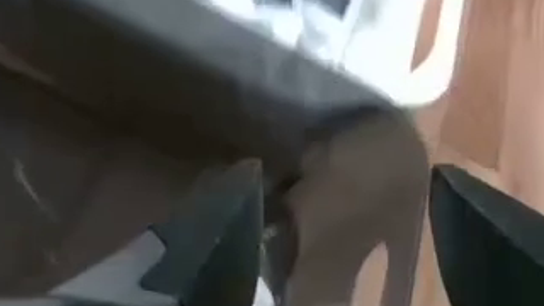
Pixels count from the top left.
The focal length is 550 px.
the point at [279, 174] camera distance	22.5 cm
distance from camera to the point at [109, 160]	22.1 cm
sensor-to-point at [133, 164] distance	22.3 cm
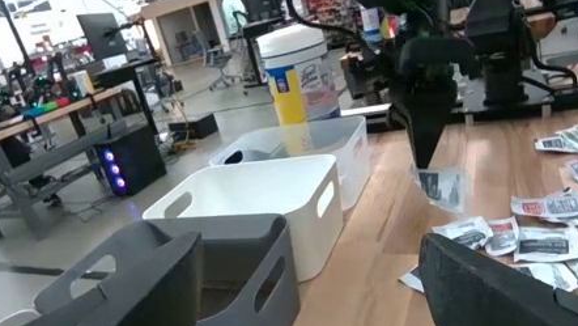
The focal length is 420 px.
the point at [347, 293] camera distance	38.1 cm
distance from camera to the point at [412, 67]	39.1 cm
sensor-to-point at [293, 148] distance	66.3 cm
